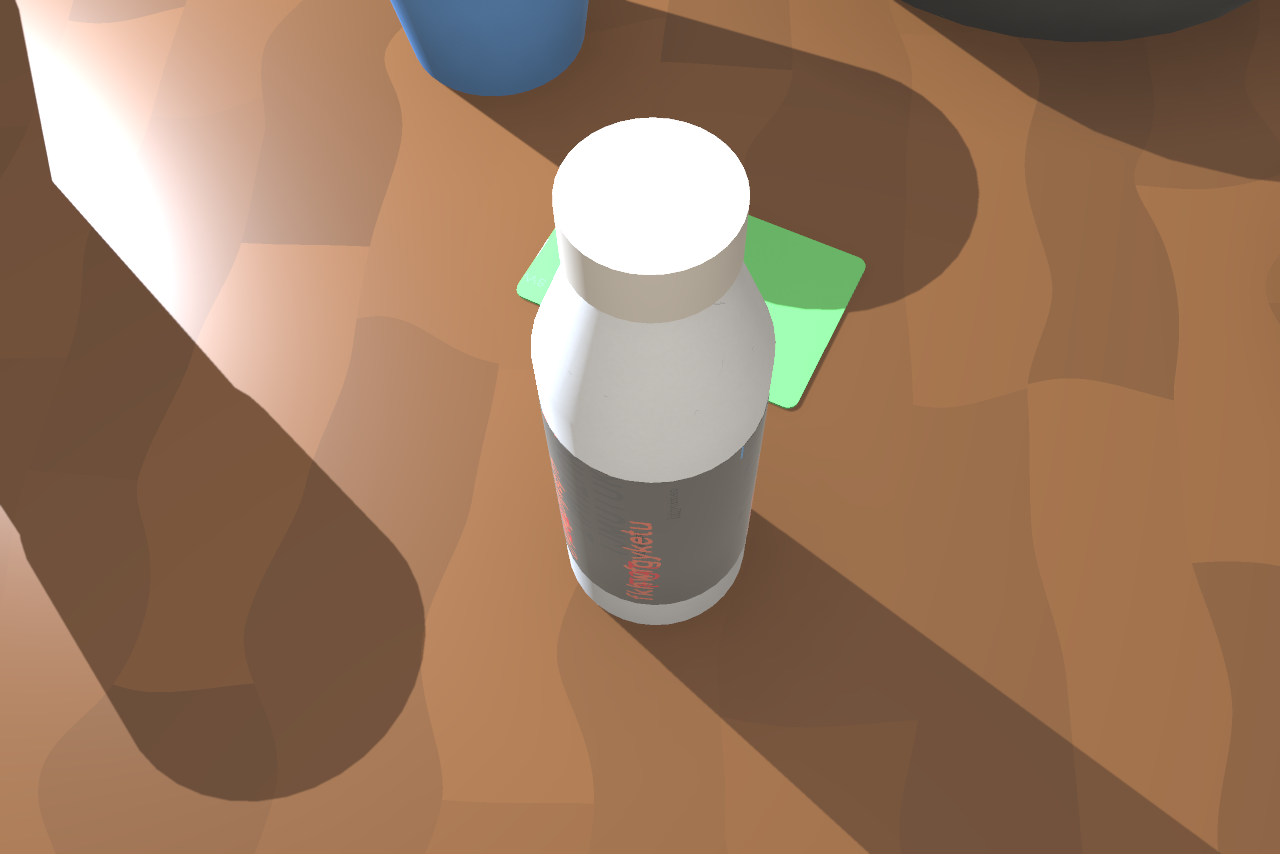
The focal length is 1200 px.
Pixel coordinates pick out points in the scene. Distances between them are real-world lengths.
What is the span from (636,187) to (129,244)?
0.735ft

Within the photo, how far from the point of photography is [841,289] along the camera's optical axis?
1.106 ft

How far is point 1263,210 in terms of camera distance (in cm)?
34.8

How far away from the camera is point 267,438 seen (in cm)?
31.9

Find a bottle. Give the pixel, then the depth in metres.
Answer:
(653,367), 0.196 metres

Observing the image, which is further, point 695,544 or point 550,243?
point 550,243

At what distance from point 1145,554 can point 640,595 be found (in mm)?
129

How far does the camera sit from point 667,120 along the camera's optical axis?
18.8 cm

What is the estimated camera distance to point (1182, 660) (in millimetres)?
287

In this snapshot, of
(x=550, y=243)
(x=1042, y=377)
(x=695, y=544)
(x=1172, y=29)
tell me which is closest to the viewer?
(x=695, y=544)

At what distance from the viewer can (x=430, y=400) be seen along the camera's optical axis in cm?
32.4

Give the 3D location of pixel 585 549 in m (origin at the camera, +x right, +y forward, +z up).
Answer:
(-0.012, 0.266, -0.027)

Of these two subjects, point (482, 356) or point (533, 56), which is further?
point (533, 56)

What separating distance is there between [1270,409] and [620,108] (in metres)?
0.20

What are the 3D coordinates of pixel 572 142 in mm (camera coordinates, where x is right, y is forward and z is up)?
(-21, 365, 86)

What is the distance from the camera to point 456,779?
27.7cm

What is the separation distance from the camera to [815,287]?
33.8 centimetres

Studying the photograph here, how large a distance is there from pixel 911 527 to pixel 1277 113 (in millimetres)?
184
